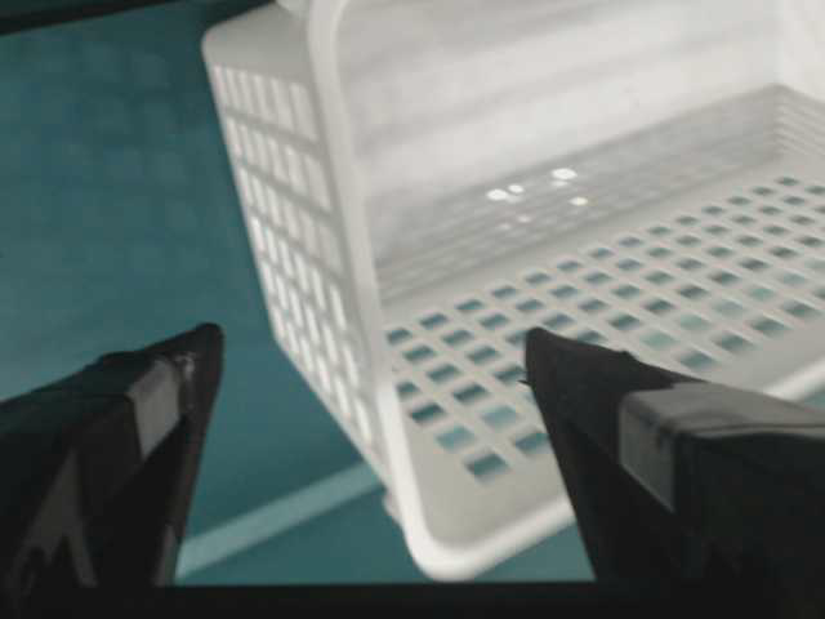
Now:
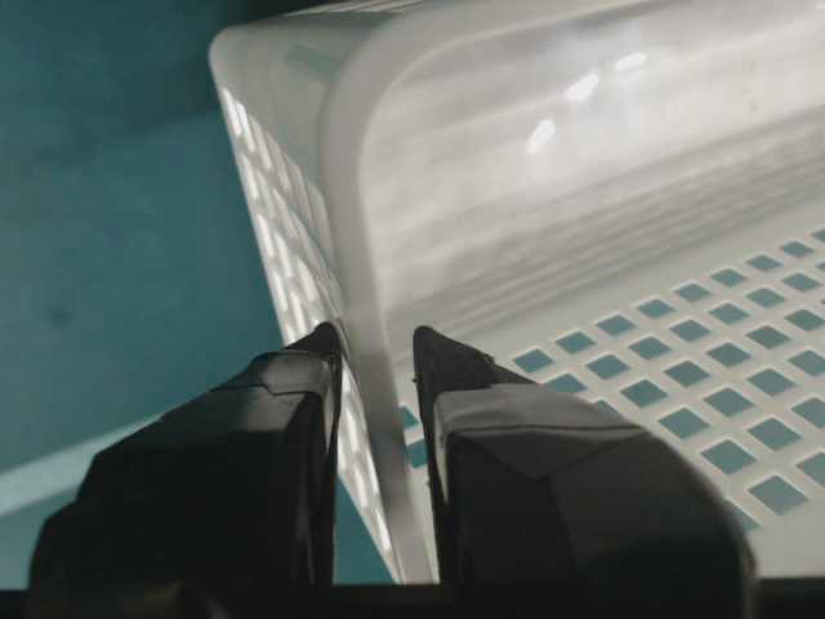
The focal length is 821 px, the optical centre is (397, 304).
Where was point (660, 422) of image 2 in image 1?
hidden
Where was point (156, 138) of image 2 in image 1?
[222, 311]
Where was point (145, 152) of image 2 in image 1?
[214, 321]
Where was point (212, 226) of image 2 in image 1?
[261, 373]
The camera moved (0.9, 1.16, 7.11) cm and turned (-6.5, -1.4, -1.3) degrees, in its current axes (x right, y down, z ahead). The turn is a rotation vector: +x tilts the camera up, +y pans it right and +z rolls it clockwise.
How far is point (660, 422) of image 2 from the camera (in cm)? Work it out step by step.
In image 1: hidden, so can't triangulate
Depth by eye ≈ 23.6 cm
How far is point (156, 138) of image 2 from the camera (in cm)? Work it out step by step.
In image 1: (222, 311)
Lens distortion: small
Without the rotation = (222, 311) rotated by (6.5, 1.4, 1.3) degrees = (243, 214)
Parallax in x = 243 - 156 = 87 px
Pixels from centre = 243 - 397 = -154 px
Depth = (focal length · move right - pixels from centre · move ahead) / parallax = (821 · 0.9 - (-154) · 7.11) / 87 = (738.9 - (-1094.94)) / 87 = 1833.84 / 87 = 21.1 cm
